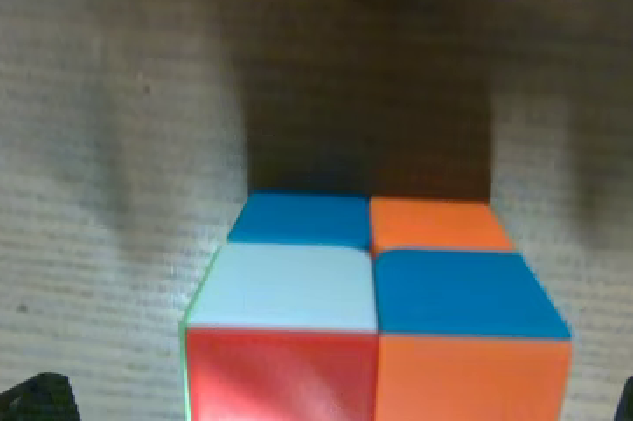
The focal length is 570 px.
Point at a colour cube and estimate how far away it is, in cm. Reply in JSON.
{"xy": [378, 336], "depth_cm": 7.1}
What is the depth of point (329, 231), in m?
0.099
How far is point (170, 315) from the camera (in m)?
0.127
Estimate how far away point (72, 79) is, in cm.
11.0
